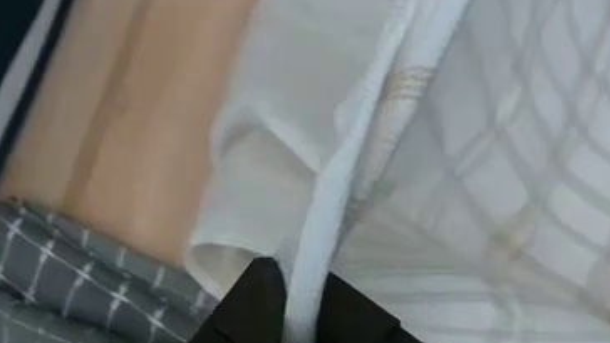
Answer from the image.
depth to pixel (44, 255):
0.330 m
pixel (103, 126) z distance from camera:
0.361 m
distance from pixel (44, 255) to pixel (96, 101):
0.113 m
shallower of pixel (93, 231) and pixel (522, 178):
pixel (522, 178)
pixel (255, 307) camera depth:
0.081 m
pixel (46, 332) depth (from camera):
0.307 m
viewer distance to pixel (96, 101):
0.367 m
